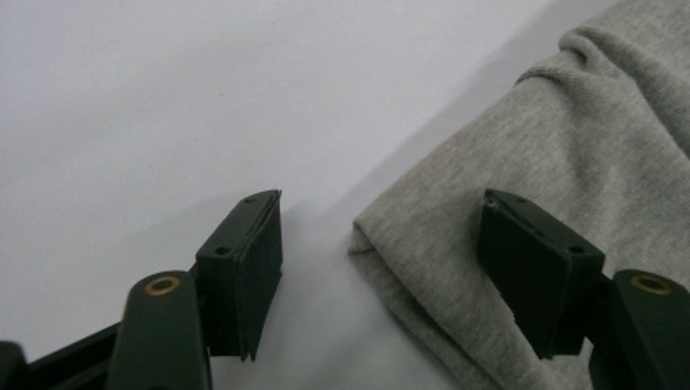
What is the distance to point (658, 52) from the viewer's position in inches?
4.20

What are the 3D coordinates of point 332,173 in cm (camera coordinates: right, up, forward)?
(-0.4, 0.8, 12.2)

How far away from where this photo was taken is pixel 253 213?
80 mm

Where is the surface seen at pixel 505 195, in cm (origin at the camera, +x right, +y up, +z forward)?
(3.8, 0.0, 8.5)

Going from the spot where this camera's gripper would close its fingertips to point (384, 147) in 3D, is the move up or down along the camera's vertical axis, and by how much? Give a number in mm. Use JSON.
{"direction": "up", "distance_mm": 25}

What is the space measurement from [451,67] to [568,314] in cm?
11.1

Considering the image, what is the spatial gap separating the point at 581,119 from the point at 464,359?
3.11 inches

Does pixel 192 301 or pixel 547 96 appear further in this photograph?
pixel 547 96

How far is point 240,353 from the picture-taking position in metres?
0.06

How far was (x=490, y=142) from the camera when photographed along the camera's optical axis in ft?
0.31

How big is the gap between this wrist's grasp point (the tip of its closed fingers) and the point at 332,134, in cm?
3.5

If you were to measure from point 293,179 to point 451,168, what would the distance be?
2.06 inches

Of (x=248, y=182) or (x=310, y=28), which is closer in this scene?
(x=248, y=182)

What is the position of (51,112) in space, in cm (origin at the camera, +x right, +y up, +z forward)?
(-9.8, 2.7, 11.7)

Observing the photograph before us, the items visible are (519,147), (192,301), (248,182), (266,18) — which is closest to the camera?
(192,301)

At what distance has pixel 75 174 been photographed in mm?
110

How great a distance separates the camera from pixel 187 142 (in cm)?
11.9

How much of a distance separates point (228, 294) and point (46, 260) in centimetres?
7.5

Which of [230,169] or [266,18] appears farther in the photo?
[266,18]

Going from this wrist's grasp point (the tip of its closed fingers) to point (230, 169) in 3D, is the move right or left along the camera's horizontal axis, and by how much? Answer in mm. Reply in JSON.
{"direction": "left", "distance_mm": 48}

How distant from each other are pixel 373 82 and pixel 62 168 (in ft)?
0.36

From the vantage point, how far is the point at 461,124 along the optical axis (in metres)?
0.14

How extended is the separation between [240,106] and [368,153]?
0.05 metres

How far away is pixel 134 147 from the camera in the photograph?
0.381 ft

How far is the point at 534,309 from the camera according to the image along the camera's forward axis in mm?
69

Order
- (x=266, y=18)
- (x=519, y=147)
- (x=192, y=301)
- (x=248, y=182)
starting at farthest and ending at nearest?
(x=266, y=18)
(x=248, y=182)
(x=519, y=147)
(x=192, y=301)

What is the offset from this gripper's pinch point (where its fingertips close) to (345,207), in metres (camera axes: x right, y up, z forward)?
(-0.010, 0.003, 0.004)
